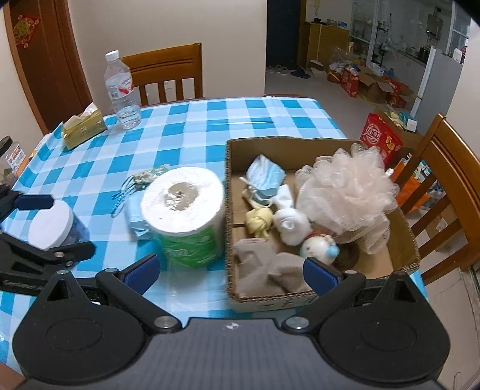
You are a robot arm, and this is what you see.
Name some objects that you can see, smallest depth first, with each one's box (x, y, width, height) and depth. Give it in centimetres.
- toilet paper roll: [141, 167, 83, 100]; 24.3 cm
- white plush toy: [300, 234, 40, 32]; 24.9 cm
- gray cloth: [233, 238, 78, 59]; 25.3 cm
- cardboard box: [226, 137, 194, 175]; 25.3 cm
- jar with white lid: [28, 200, 61, 50]; 26.5 cm
- blue face mask: [125, 190, 28, 49]; 31.4 cm
- blue face mask: [246, 154, 40, 52]; 33.5 cm
- clear plastic water bottle: [104, 50, 37, 80]; 47.6 cm
- wooden chair: [122, 43, 81, 63]; 78.3 cm
- cardboard box: [374, 104, 49, 63]; 124.8 cm
- cardboard box: [359, 113, 44, 53]; 146.2 cm
- cardboard box: [358, 65, 35, 38]; 222.5 cm
- cardboard box: [388, 79, 29, 32]; 229.2 cm
- cardboard box: [341, 68, 17, 29]; 242.6 cm

